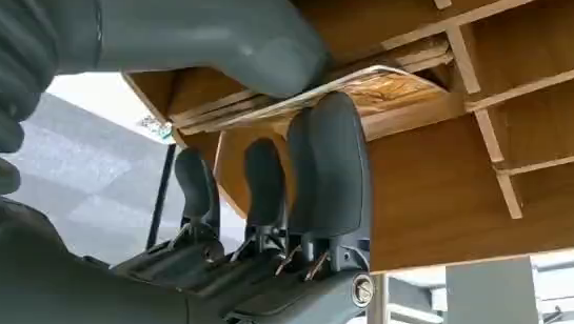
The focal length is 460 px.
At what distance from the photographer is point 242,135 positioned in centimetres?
19.3

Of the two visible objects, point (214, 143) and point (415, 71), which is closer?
point (415, 71)

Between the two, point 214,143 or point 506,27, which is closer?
point 506,27

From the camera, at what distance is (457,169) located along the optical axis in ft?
0.56

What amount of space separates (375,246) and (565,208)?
7.0 cm

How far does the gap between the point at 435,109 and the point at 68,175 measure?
7.088 feet

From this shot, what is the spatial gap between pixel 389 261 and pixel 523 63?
3.44 inches

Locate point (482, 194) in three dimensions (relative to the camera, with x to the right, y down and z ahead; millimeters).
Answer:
(72, 12, 161)

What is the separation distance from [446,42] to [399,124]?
7.2cm

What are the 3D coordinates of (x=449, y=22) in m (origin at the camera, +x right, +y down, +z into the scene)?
(0.040, -0.034, 0.112)

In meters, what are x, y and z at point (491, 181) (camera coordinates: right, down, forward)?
(0.075, 0.007, 0.161)

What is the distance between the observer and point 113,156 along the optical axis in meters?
1.95

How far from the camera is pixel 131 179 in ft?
6.92

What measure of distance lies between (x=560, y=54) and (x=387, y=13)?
0.151ft

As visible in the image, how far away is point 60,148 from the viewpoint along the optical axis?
190.2cm

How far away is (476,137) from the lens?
172 millimetres

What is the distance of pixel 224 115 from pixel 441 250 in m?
0.09

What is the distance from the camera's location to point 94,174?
207.5cm

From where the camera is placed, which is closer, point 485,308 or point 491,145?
point 491,145

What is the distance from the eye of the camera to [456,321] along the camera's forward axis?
98.7cm

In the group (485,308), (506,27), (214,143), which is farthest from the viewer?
(485,308)

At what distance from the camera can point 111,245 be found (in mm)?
2472

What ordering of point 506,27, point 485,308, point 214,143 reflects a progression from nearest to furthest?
point 506,27
point 214,143
point 485,308
